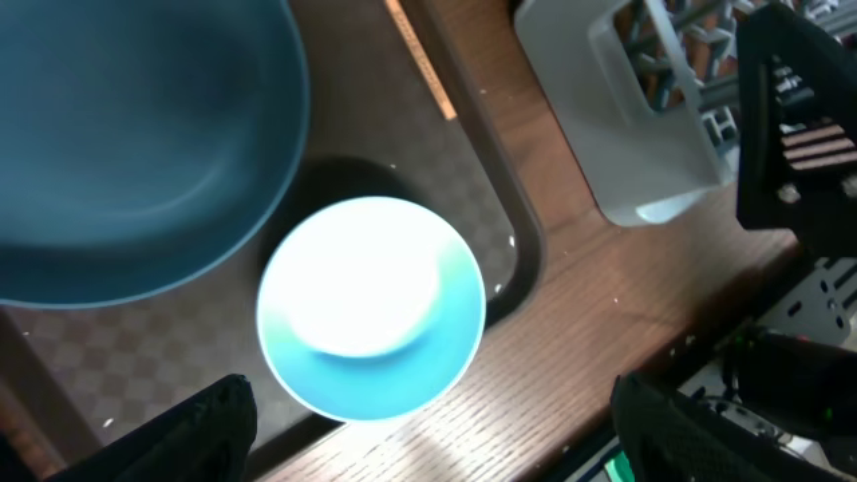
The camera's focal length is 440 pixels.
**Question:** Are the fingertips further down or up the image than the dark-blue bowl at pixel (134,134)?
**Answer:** down

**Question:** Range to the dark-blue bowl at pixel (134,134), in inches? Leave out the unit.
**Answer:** 9.2

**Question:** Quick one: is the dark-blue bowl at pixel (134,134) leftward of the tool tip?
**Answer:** yes

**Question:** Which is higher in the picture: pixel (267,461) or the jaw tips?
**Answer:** the jaw tips

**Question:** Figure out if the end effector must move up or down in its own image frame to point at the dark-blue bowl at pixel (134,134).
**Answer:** up

